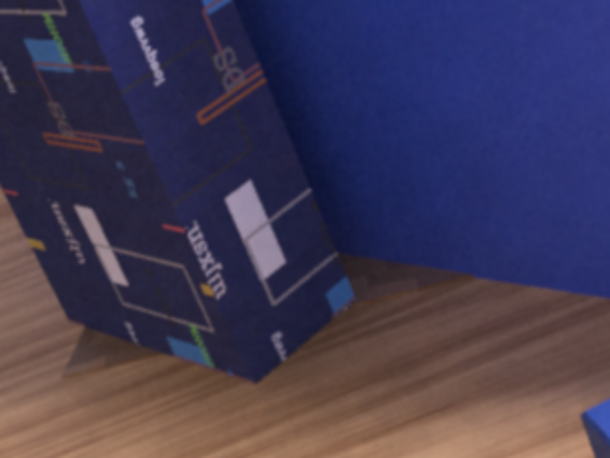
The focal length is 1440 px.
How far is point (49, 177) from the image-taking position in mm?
382

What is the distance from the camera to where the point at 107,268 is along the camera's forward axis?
1.271ft

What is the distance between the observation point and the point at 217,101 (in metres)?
0.343

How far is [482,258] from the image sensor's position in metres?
0.364

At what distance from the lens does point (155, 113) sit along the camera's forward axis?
0.333 meters

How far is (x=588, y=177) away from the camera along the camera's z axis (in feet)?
1.056

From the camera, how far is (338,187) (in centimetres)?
38.9

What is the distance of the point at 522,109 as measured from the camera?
1.062 ft

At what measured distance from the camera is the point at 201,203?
1.129 ft
